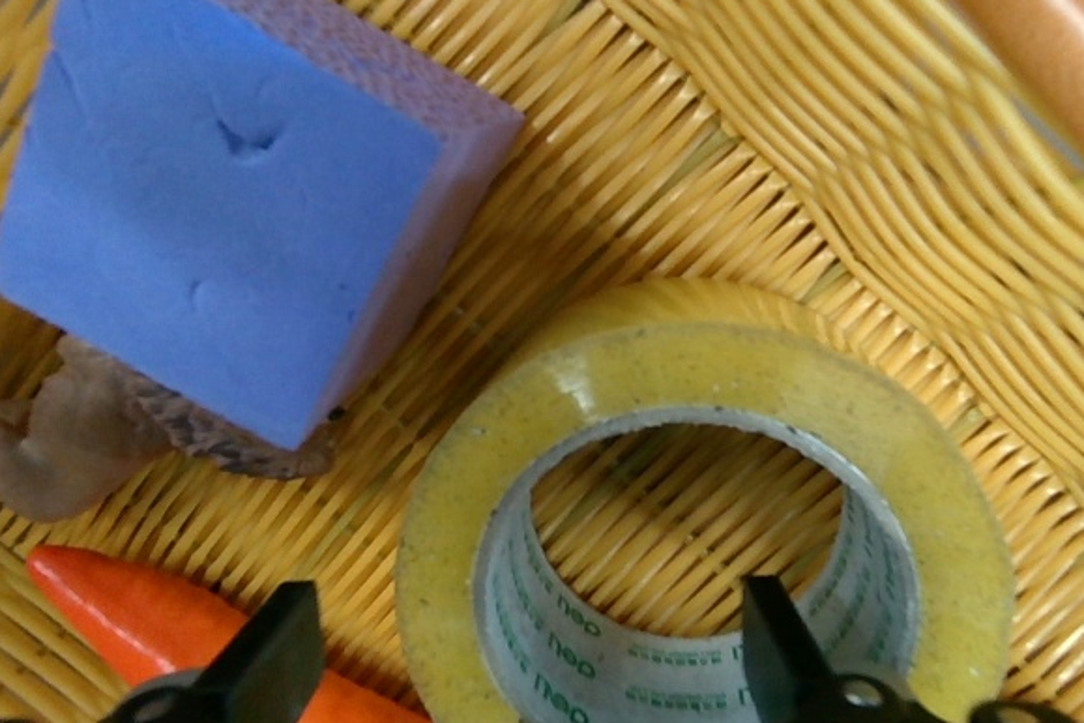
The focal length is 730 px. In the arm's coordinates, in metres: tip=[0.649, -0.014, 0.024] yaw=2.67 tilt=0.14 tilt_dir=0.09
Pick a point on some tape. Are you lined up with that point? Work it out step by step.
Tape: pixel (532, 682)
Going straight down, the gripper lands at: (533, 588)
Error right in the image ≈ 0.002 m
Error up in the image ≈ -0.013 m
Image right, in the arm's axes = (cos(yaw), sin(yaw)) = (cos(2.67), sin(2.67)) = (-0.891, 0.454)
Image up, in the arm's axes = (-sin(yaw), cos(yaw)) = (-0.454, -0.891)
Move = error right · image right + error up · image up = 0.002 · (-0.891, 0.454) + (-0.013) · (-0.454, -0.891) = (0.004, 0.012) m
Target = tip + move = (0.649, -0.014) + (0.004, 0.012) = (0.653, -0.002) m
Distance to move = √(0.004² + 0.012²) = 0.013 m
Lined up (within 0.02 m)? 0.013 < 0.02, so yes
